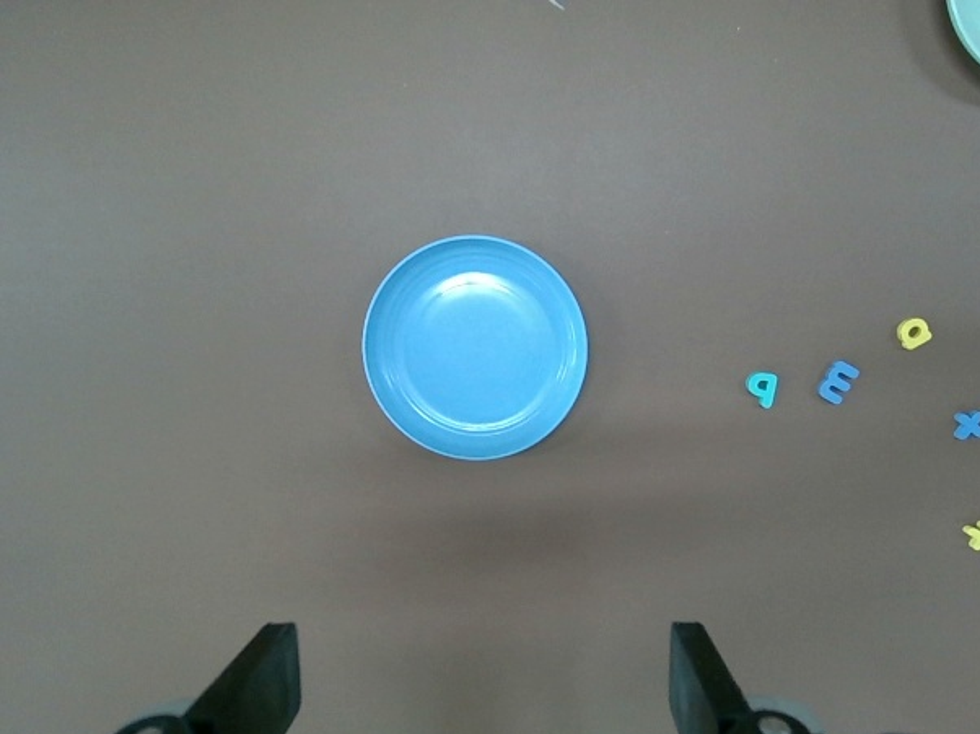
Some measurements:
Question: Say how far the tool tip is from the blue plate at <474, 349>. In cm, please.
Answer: 42.3 centimeters

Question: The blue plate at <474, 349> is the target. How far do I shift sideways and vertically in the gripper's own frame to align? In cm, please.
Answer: left: 3.7 centimeters; up: 7.0 centimeters

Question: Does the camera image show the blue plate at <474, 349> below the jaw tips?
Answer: no

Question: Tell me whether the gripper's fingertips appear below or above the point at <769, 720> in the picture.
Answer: above

